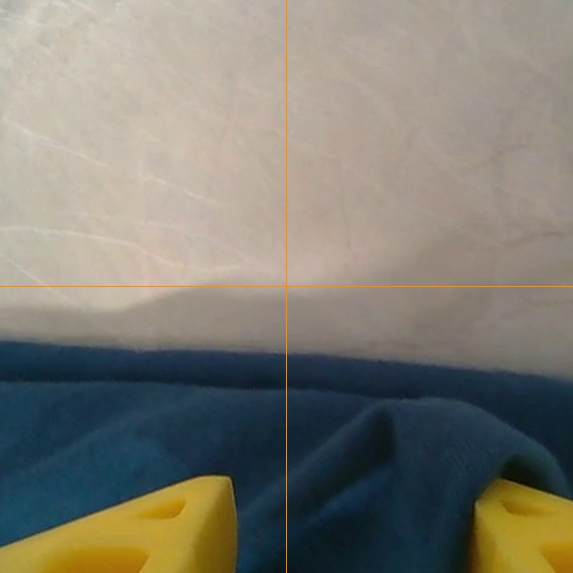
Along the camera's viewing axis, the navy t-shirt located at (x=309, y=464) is four inches out.
